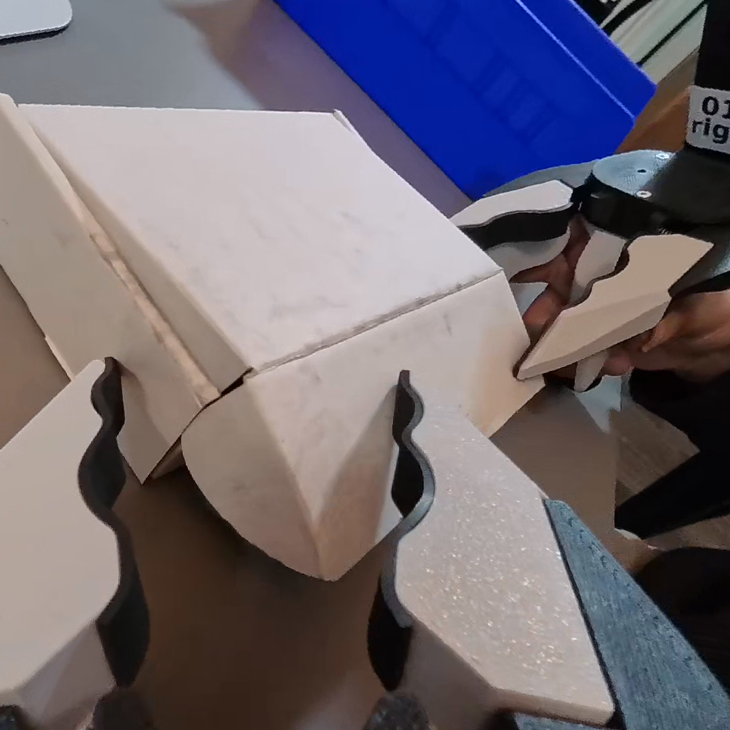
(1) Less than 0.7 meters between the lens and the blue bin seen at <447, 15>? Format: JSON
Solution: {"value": true}
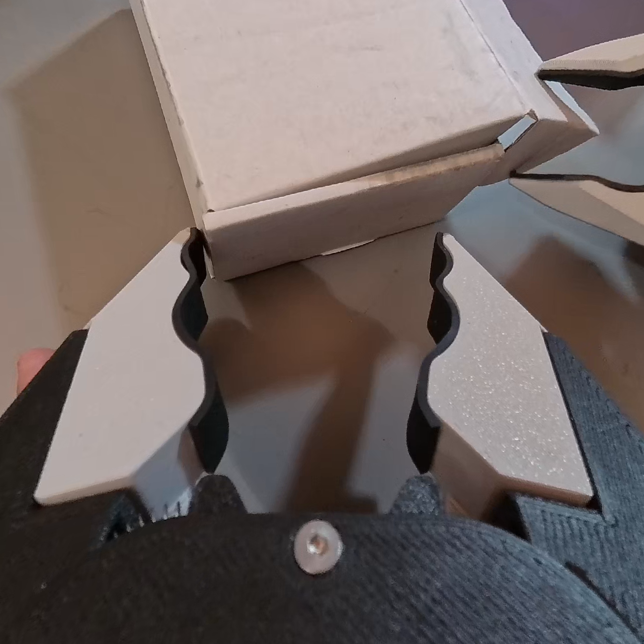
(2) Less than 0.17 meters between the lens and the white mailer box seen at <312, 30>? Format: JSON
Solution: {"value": true}
